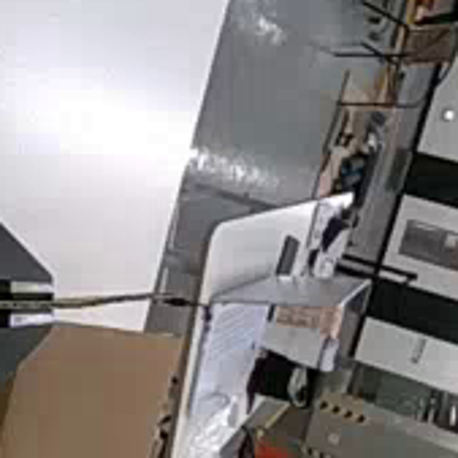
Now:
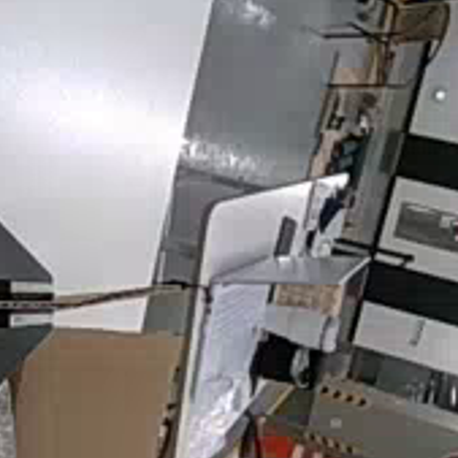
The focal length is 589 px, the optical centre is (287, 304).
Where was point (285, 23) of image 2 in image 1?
[297, 40]
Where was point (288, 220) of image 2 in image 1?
[291, 240]
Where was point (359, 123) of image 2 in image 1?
[367, 141]
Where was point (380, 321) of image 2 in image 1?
[381, 337]
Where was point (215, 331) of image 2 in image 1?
[213, 349]
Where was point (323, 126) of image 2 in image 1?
[331, 142]
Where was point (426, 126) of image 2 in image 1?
[435, 145]
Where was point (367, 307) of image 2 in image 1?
[369, 323]
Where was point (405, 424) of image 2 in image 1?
[403, 442]
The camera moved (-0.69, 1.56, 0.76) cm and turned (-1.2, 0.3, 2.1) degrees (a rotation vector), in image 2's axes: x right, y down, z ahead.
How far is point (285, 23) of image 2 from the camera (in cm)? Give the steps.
Match in image 1: (297, 40)
Lens distortion: small
Corrected for the turn = (297, 40) rotated by (1.2, -0.3, -2.1) degrees = (284, 25)
Parallax in y = 25 − 23 = 2 px, too small to triangulate
Depth ≈ 315.1 cm
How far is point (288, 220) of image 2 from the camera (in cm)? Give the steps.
Match in image 1: (291, 240)
Lens distortion: small
Corrected for the turn = (291, 240) rotated by (1.2, -0.3, -2.1) degrees = (285, 227)
Parallax in y = 227 − 220 = 7 px, too small to triangulate
Depth ≈ 147.1 cm
